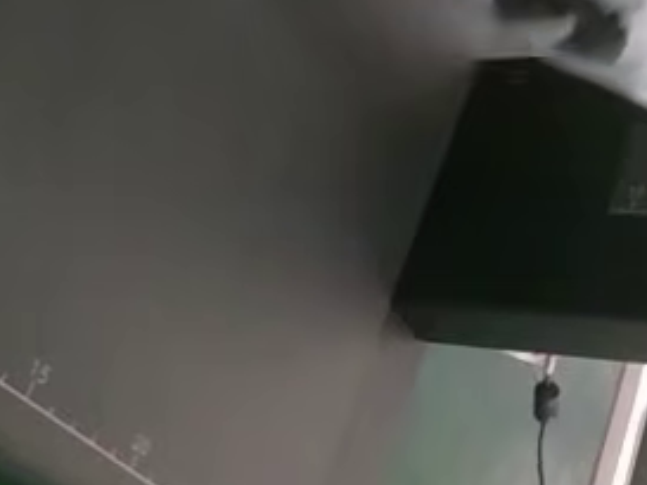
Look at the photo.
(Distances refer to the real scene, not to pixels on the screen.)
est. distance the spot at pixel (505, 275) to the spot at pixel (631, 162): 3 in
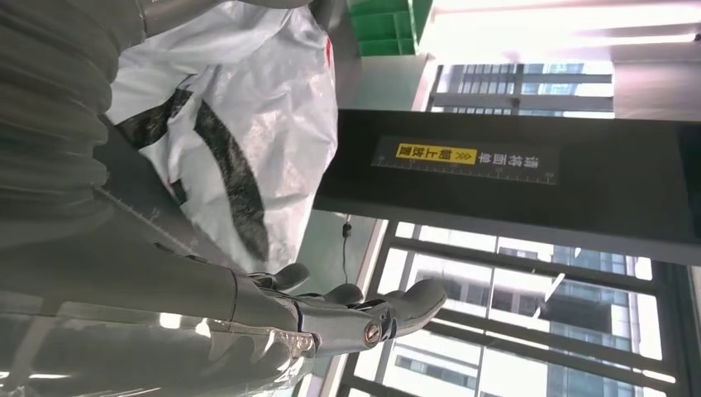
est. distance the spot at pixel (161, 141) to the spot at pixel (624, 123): 17 in
